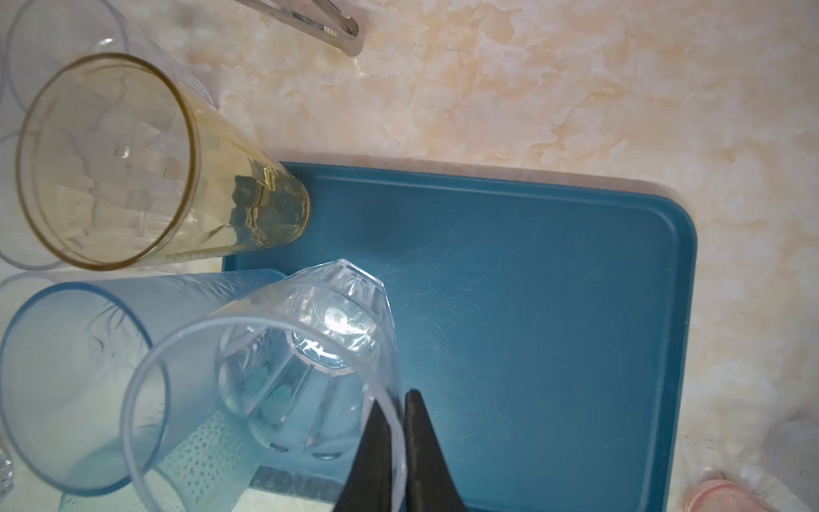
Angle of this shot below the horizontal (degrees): 86°
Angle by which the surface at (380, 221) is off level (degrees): 1°
